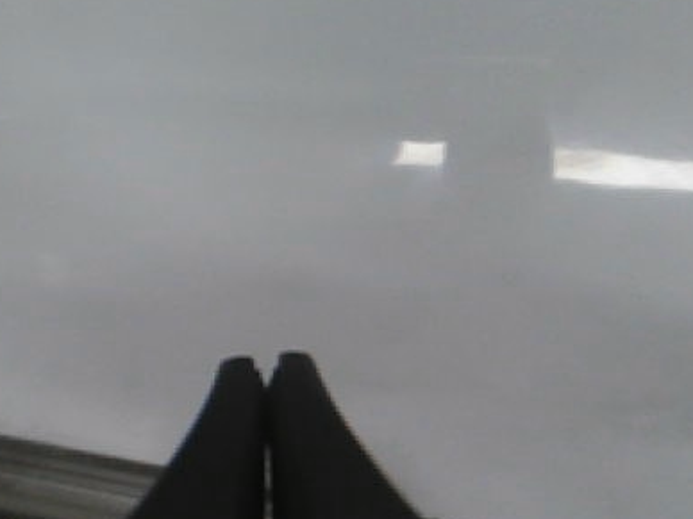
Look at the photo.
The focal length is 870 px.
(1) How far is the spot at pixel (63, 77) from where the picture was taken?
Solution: About 194 millimetres.
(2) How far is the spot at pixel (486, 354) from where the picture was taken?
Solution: About 191 millimetres.
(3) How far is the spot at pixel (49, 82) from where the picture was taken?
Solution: About 195 millimetres.
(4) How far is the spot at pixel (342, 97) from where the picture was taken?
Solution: About 186 millimetres.
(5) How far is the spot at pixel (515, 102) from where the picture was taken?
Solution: About 181 millimetres.
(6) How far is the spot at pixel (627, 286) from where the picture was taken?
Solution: About 185 millimetres.
